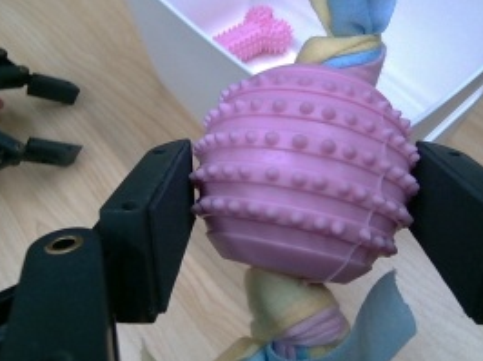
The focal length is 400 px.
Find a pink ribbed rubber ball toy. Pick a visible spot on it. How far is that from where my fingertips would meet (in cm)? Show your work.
Where the fingertips would meet: at (301, 178), depth ≈ 11.2 cm
Pink ribbed rubber ball toy: at (305, 151), depth ≈ 7.9 cm
Ahead = object depth - fingertip depth = 7.9 - 11.2 = -3.3 cm
Right of the fingertips ≈ -0.2 cm
Down from the fingertips ≈ -0.7 cm
Distance = sqrt(ahead^2 + right^2 + down^2) = sqrt((-3.3)^2 + (-0.2)^2 + (-0.7)^2) = 3.4 cm
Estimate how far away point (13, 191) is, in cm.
32.7
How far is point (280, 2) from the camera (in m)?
0.413
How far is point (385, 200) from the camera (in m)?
0.081
